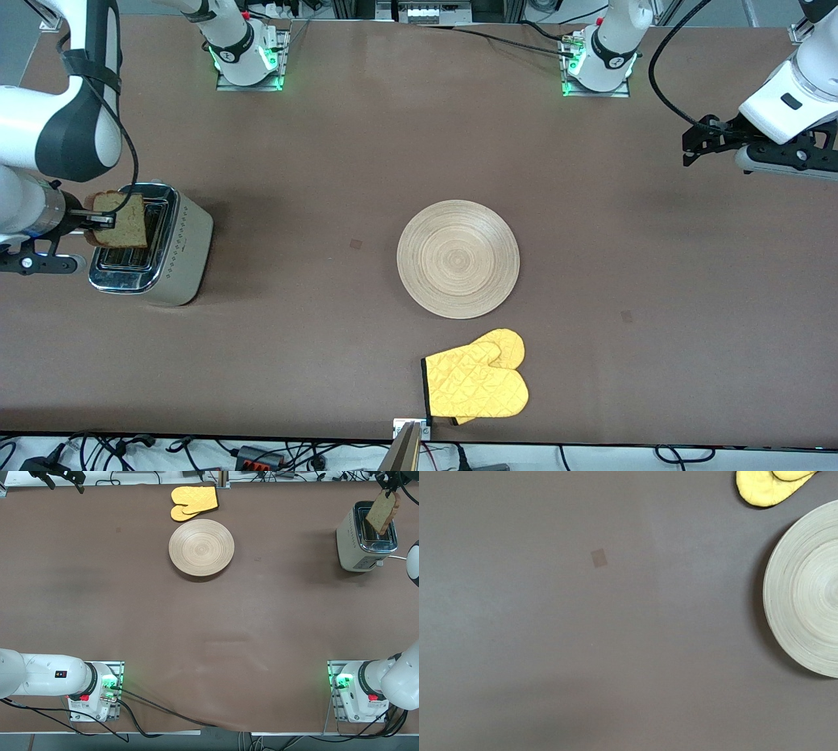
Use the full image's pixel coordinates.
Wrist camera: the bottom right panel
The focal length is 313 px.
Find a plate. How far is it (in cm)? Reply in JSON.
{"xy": [828, 588], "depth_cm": 53.9}
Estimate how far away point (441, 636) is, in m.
0.589
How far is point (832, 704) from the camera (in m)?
0.571
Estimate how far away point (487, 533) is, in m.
0.566
